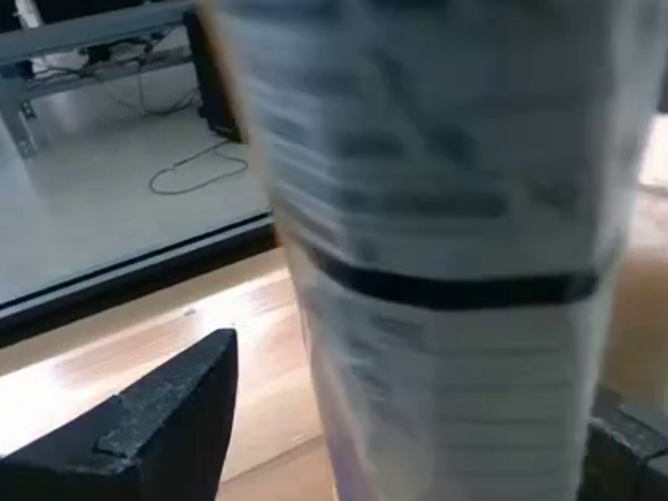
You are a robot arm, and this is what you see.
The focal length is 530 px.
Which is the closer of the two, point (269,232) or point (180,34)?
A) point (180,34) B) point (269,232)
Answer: B
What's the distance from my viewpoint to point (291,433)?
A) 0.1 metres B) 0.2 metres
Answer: B
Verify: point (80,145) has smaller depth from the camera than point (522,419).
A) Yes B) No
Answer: B
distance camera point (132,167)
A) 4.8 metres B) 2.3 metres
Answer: B
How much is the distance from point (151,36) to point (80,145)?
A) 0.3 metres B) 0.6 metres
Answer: B
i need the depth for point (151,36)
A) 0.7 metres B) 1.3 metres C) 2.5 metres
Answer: C
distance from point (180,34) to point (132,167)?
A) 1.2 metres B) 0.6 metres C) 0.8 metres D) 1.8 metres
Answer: C
